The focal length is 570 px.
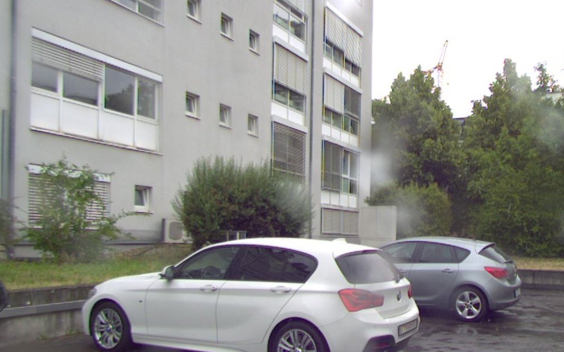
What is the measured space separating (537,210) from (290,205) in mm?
12066

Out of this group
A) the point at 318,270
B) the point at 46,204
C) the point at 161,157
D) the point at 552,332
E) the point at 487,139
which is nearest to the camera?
the point at 318,270

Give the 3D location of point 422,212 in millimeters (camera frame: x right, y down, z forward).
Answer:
(6226, 1502, 24649)

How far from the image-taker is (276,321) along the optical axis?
585 cm

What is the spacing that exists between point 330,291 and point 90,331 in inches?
135

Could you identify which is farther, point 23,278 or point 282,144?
point 282,144

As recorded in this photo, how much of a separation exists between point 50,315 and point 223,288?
315 cm

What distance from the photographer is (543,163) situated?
23479 mm

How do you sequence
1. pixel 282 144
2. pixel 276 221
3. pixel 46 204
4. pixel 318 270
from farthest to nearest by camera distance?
pixel 282 144 → pixel 276 221 → pixel 46 204 → pixel 318 270

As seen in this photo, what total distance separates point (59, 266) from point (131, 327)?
5461 mm

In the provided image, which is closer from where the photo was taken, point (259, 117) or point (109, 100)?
point (109, 100)

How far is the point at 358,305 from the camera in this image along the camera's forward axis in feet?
18.1

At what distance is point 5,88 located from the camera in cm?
1402

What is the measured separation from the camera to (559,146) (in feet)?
72.0

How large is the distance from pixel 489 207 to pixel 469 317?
51.6ft

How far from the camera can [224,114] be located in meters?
21.1

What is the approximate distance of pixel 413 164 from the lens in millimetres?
37997

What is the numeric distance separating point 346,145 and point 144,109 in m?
12.3

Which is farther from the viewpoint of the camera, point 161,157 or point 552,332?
point 161,157

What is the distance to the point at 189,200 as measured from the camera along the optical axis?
1385 centimetres

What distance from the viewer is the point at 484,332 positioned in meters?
9.17

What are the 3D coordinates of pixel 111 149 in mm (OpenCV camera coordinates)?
(-4504, -623, 16452)

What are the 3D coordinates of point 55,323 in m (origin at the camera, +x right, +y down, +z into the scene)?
(-3.04, 1.94, 8.20)
